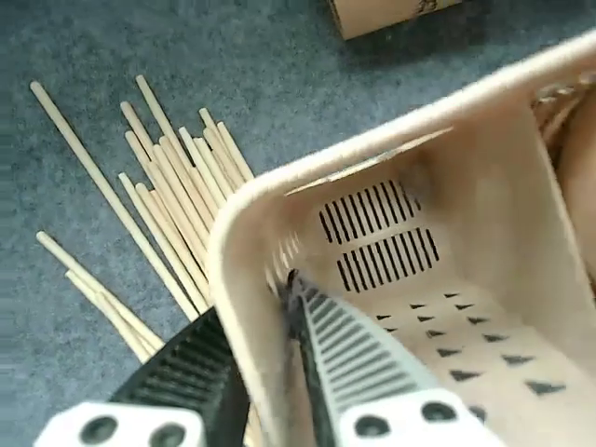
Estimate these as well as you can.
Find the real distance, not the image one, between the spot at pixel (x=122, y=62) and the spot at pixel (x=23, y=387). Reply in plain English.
I get 0.198 m.
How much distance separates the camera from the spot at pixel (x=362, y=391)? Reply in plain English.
0.085 m or so.
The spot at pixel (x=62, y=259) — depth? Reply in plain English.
Estimated at 0.240 m.
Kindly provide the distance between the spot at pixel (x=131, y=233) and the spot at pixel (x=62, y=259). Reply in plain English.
About 0.044 m apart.
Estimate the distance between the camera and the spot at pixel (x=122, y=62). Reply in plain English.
The spot at pixel (x=122, y=62) sits about 0.229 m away.
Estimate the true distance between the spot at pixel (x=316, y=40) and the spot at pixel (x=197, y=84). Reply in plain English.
Around 0.067 m, point to point.
